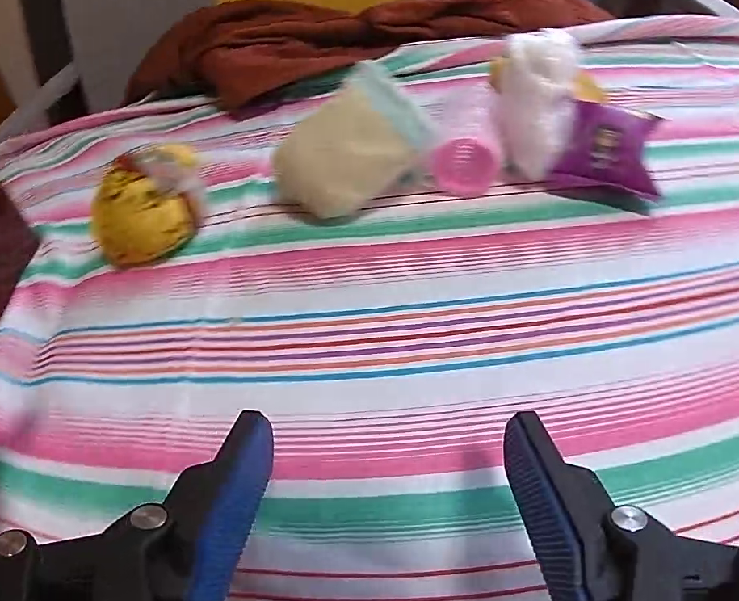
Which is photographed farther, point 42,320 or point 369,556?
point 42,320

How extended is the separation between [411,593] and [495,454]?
5.0 cm

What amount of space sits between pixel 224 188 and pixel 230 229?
44 mm

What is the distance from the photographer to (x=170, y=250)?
247 millimetres

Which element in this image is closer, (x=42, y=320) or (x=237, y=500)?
(x=237, y=500)

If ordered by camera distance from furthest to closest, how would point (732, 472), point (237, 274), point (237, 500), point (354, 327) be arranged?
1. point (237, 274)
2. point (354, 327)
3. point (732, 472)
4. point (237, 500)

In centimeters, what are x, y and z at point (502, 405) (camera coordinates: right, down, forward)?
(4.3, 3.4, 15.5)

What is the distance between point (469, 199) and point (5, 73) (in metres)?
1.65

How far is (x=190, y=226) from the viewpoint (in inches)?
9.50

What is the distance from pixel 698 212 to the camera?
0.662 feet

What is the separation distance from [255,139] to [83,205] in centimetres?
13.8

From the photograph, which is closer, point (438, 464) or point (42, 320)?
point (438, 464)

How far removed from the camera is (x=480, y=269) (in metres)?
0.20

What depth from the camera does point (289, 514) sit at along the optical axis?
139 millimetres

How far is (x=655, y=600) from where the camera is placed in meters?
0.05

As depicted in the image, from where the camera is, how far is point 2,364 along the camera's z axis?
20.9 centimetres

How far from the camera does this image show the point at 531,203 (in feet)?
0.75

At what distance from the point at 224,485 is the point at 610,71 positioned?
1.228 feet

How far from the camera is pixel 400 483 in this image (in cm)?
14.2

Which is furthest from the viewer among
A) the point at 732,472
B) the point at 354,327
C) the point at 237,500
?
the point at 354,327

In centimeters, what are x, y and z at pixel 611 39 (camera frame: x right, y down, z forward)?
(20.4, -22.0, 34.1)

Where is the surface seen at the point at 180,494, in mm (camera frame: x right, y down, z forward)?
(-37, 38, 87)

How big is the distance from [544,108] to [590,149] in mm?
30
